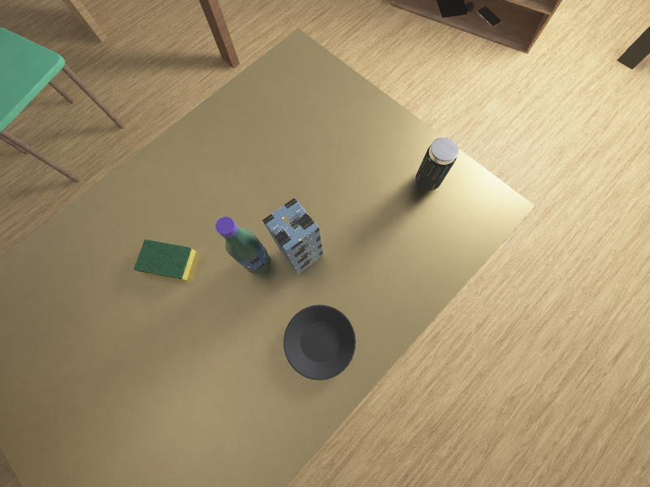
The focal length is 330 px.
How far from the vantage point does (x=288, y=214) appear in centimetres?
58.1

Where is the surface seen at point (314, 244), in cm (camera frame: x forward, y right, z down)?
(63.9, -2.0, 0.2)

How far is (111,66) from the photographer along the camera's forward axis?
2.003 m

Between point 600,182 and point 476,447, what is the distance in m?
1.409

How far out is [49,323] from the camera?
2.372 ft

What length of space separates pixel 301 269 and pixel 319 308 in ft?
0.310

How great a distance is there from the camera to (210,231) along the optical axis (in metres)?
0.774

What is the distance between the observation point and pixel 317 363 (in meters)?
0.674

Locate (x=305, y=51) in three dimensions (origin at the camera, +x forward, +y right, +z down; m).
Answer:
(0.925, -0.056, -0.537)

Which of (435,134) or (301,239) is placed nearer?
(301,239)

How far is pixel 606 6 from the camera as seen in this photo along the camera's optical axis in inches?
78.91

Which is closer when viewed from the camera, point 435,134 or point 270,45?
point 435,134

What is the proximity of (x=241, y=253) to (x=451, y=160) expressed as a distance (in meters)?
0.448

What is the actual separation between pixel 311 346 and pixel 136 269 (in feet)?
1.362

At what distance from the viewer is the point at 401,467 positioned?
1.327m

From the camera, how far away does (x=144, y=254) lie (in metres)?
0.732

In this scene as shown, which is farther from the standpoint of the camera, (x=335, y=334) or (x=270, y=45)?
(x=270, y=45)
